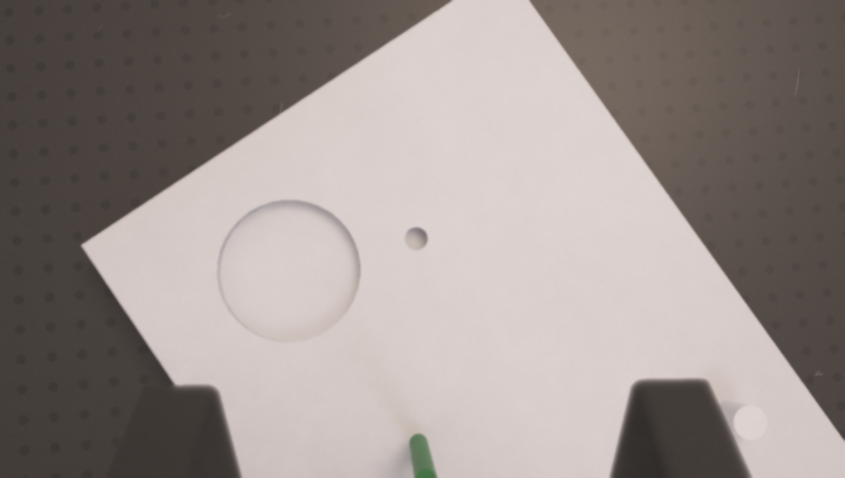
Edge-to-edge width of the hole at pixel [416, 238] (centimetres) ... 0.6
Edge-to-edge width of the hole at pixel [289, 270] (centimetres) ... 3.7
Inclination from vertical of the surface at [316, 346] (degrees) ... 90
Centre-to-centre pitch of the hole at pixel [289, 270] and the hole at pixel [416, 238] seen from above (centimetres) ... 3.4
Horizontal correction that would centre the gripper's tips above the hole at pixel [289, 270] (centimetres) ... 3.9
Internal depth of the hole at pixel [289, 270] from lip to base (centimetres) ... 0.4
